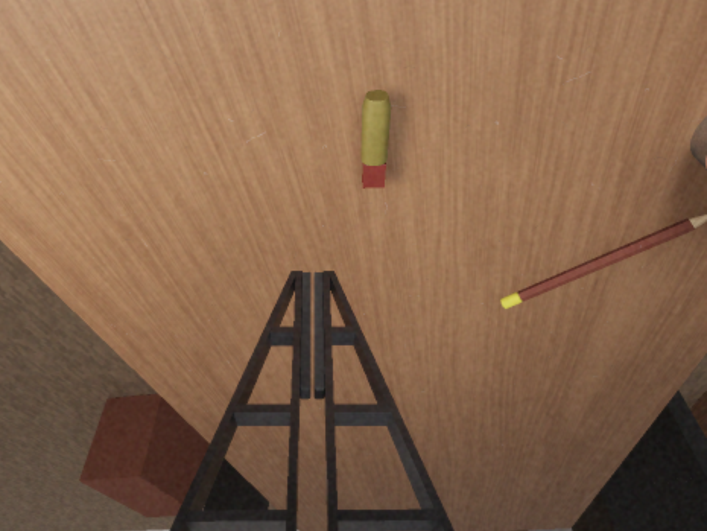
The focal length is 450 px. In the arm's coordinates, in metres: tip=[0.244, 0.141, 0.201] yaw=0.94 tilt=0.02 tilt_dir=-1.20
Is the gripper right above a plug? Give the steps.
Plug: pixel (374, 137)
Where the gripper would land: (316, 62)
Error right in the picture ≈ 0.031 m
Error up in the picture ≈ -0.033 m
Picture right, in the arm's axes = (cos(yaw), sin(yaw)) = (cos(0.94), sin(0.94)) = (0.590, 0.808)
Picture up, in the arm's axes = (-sin(yaw), cos(yaw)) = (-0.808, 0.590)
Move = error right × picture right + error up × picture up = 0.031 × (0.590, 0.808) + (-0.033) × (-0.808, 0.590) = (0.045, 0.006) m
New position = tip + move = (0.244, 0.141) + (0.045, 0.006) = (0.289, 0.147) m
Distance to move = √(0.045² + 0.006²) = 0.045 m
Lined up (within 0.02 m)? 0.045 ≥ 0.02, so no
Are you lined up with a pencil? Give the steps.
Pencil: pixel (605, 260)
Where the gripper would land: (316, 62)
Error right in the picture ≈ 0.203 m
Error up in the picture ≈ -0.136 m
Picture right, in the arm's axes = (cos(yaw), sin(yaw)) = (cos(0.94), sin(0.94)) = (0.590, 0.808)
Picture up, in the arm's axes = (-sin(yaw), cos(yaw)) = (-0.808, 0.590)
Move = error right × picture right + error up × picture up = 0.203 × (0.590, 0.808) + (-0.136) × (-0.808, 0.590) = (0.230, 0.084) m
New position = tip + move = (0.244, 0.141) + (0.230, 0.084) = (0.474, 0.225) m
Distance to move = √(0.230² + 0.084²) = 0.245 m
Lined up (within 0.02 m)? 0.245 ≥ 0.02, so no
